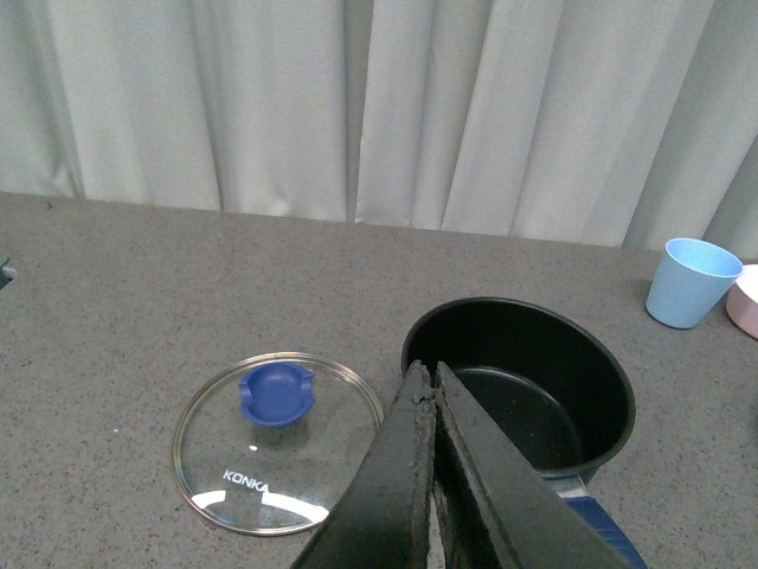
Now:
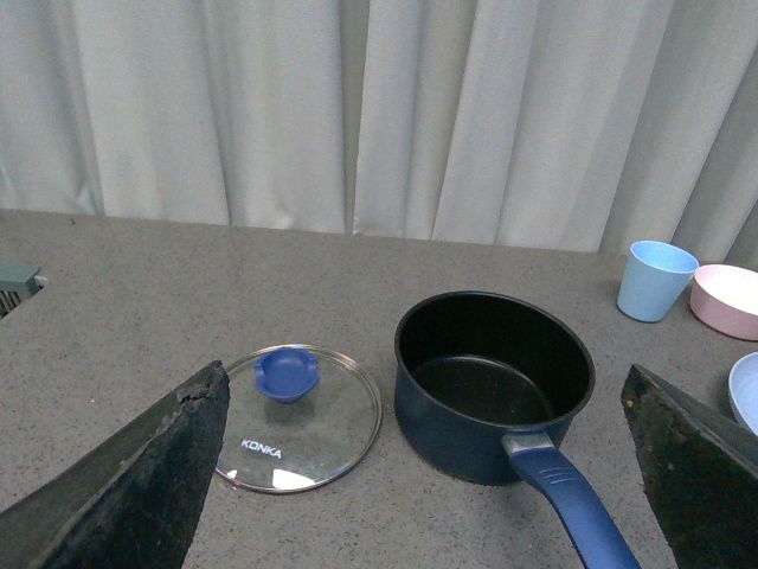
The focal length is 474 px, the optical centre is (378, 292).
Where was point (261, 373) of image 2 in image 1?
[247, 393]
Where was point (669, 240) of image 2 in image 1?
[703, 232]
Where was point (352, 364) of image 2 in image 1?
[352, 376]
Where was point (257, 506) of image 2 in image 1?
[240, 551]
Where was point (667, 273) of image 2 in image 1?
[707, 276]
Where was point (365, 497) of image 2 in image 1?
hidden
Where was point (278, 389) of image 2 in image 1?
[266, 413]
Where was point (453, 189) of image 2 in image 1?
[466, 175]
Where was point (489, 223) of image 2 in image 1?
[505, 213]
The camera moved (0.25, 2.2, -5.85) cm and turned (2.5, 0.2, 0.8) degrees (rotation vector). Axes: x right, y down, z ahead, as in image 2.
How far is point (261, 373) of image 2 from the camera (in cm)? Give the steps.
Same point in image 1: (247, 393)
Lens distortion: small
Without the rotation = (247, 393) rotated by (-2.5, -0.2, -0.8) degrees = (245, 417)
Parallax in y = 417 - 373 = 44 px
Pixels from centre = 417 - 292 = 125 px
Depth = (focal length * move down - pixels from centre * move ahead) / parallax = (474 * 2.2 - 125 * (-5.85)) / 44 = (1042.8 - (-731.25)) / 44 = 1774.05 / 44 = 40.3 cm
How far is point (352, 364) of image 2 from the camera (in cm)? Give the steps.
Same point in image 1: (352, 376)
Lens distortion: small
Without the rotation = (352, 376) rotated by (-2.5, -0.2, -0.8) degrees = (351, 398)
Parallax in y = 398 - 364 = 34 px
Pixels from centre = 398 - 292 = 106 px
Depth = (focal length * move down - pixels from centre * move ahead) / parallax = (474 * 2.2 - 106 * (-5.85)) / 34 = (1042.8 - (-620.1)) / 34 = 1662.9 / 34 = 48.9 cm
